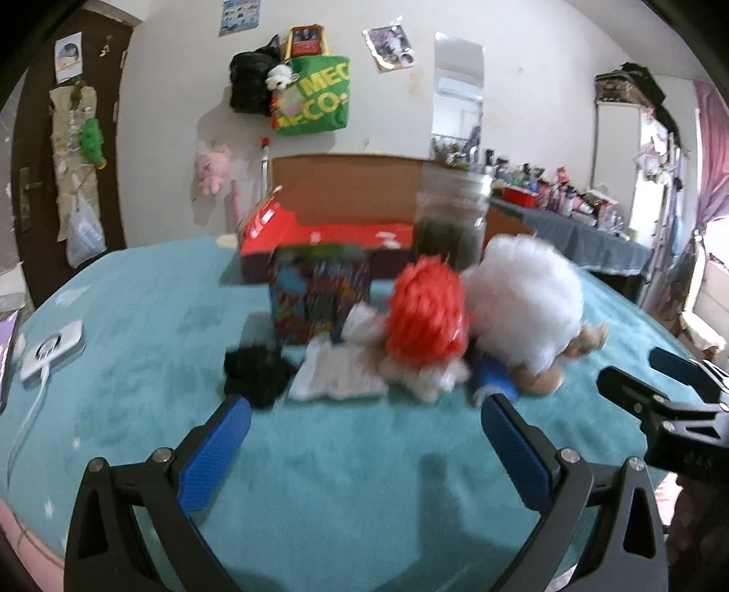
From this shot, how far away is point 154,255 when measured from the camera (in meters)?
0.390

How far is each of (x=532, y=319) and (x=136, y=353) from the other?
0.287m

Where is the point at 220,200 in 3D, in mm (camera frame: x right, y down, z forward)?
(-736, -586, 1194)

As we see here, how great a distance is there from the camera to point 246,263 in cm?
26.5

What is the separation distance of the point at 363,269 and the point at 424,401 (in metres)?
0.090

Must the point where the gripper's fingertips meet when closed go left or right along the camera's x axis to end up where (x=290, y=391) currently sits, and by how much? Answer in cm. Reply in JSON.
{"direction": "left", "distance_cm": 4.2}

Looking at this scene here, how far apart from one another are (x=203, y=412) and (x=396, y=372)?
119 mm

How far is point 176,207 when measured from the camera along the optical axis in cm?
116.0

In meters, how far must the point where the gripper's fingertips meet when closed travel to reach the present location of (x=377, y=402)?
0.032

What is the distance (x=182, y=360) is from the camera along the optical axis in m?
0.172

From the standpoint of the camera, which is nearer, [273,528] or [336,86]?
[273,528]

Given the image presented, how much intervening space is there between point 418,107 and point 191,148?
1.166 meters

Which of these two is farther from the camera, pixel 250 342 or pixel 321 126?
pixel 321 126

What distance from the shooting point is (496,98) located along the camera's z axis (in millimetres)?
1070

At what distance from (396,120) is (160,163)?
124.8cm

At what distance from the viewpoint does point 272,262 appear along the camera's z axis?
0.166m

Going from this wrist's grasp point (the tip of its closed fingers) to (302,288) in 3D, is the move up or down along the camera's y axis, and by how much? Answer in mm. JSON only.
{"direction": "up", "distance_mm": 52}

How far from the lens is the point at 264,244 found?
1.061 ft

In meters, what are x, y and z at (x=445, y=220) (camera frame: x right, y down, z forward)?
(0.056, -0.067, 0.180)

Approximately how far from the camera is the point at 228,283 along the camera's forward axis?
287mm

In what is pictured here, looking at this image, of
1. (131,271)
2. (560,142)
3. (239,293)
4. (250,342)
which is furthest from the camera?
(560,142)

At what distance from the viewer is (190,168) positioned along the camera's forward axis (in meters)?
1.071

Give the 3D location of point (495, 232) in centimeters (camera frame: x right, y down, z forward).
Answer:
(20.1, -13.0, 38.5)

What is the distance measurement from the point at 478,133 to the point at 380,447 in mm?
1608

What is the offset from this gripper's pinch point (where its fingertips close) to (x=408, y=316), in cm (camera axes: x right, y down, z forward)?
(2.2, -3.4, 0.8)

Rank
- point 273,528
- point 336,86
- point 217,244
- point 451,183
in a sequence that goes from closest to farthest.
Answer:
point 273,528 < point 451,183 < point 217,244 < point 336,86

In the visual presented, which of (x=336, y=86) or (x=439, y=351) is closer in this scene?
(x=439, y=351)
